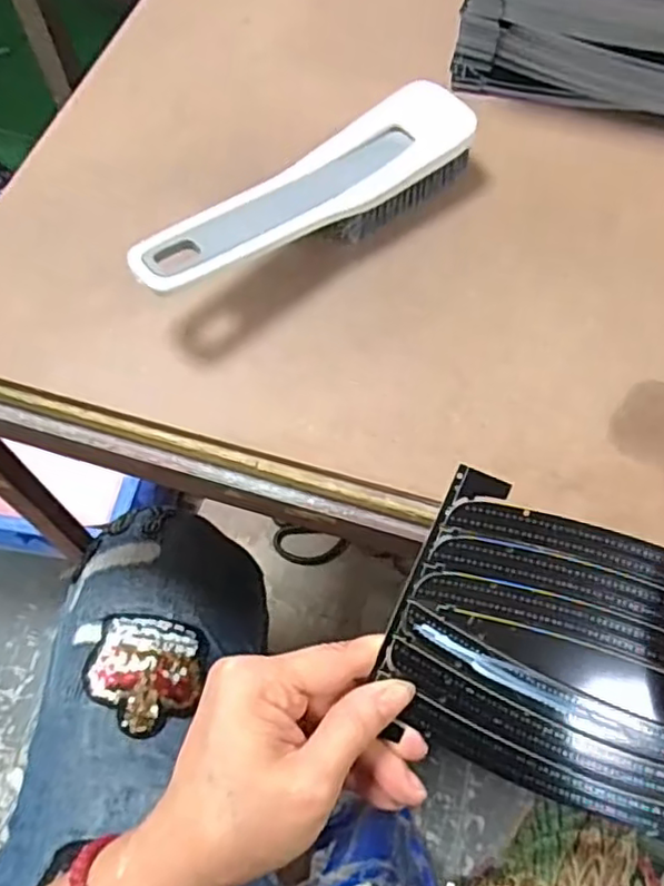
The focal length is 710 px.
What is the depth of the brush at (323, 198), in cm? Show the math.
Edge pixels: (153, 291), (468, 106)
Actual span across the line of sight ≈ 18.1 cm
Apparent span = √((468 - 153)² + (291 - 106)²) = 365 px
Depth = focal length × actual span / apparent span = 710 × 18.1 / 365 = 35.2 cm
